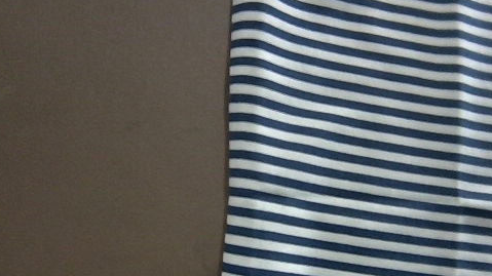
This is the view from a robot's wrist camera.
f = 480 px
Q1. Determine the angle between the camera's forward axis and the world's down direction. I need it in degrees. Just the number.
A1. 12

